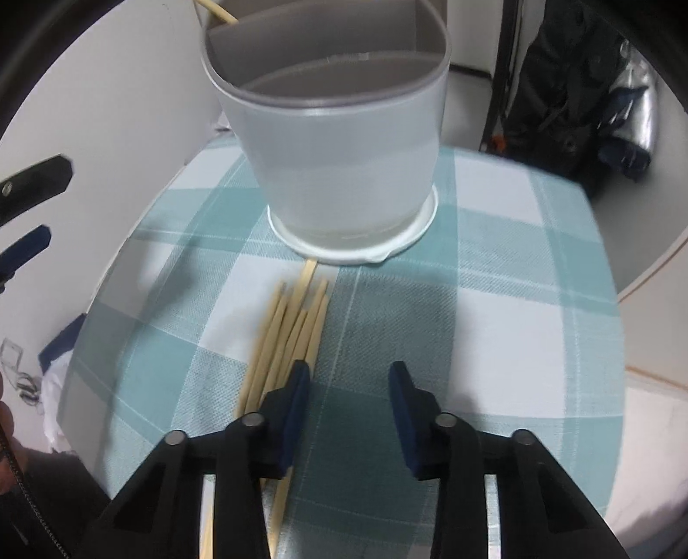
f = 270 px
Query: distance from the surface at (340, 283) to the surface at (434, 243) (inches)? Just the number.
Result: 2.6
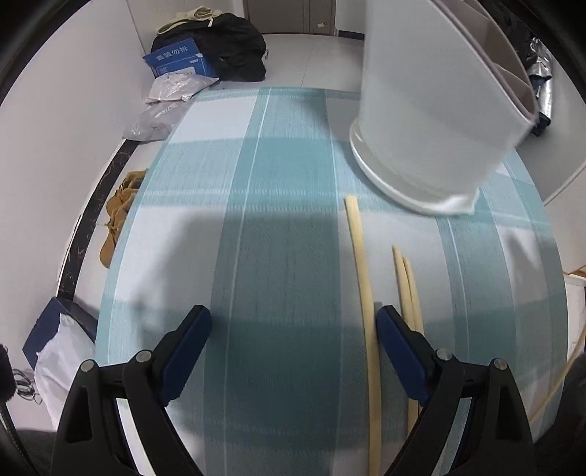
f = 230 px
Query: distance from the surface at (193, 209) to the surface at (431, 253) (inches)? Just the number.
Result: 6.3
